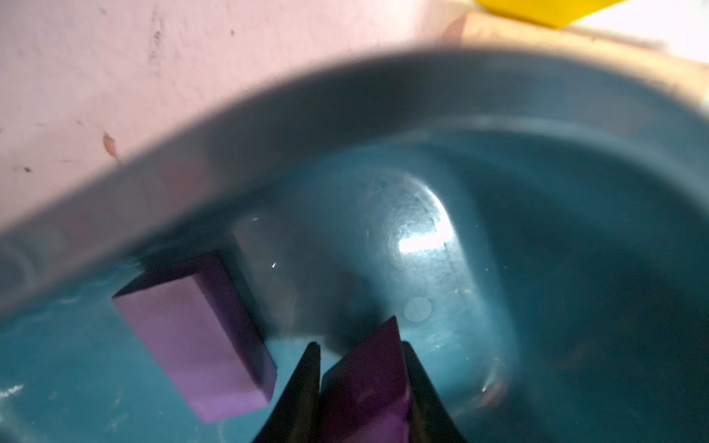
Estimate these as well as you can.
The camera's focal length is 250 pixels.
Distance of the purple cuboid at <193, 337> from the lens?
8.3 cm
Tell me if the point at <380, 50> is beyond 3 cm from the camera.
Yep
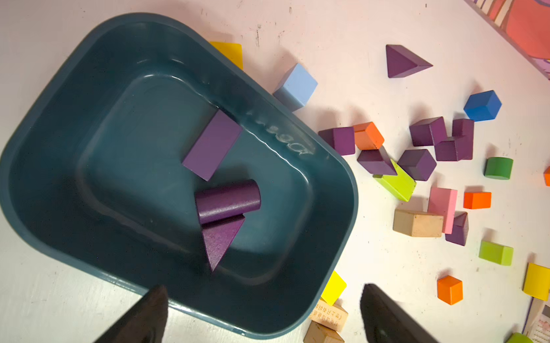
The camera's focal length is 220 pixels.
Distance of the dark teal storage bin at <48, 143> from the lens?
13.8 cm
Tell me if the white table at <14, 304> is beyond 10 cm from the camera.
Yep
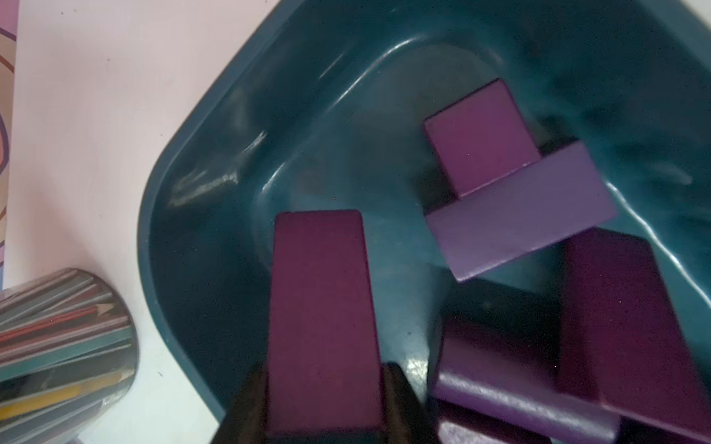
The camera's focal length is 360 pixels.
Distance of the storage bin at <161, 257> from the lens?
12.4 cm
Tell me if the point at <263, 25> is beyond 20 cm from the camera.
Nope
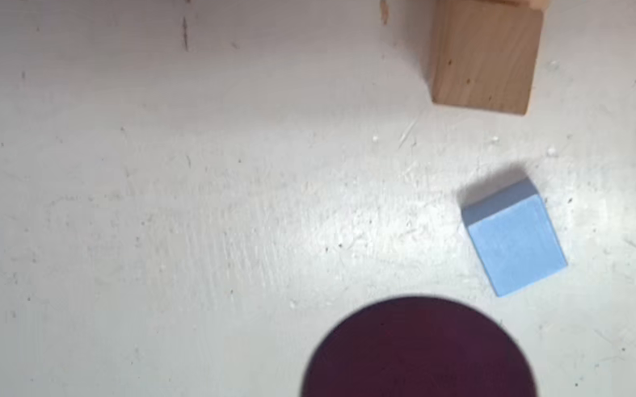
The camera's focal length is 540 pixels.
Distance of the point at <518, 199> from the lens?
18.2 cm
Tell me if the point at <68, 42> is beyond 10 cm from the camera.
Yep
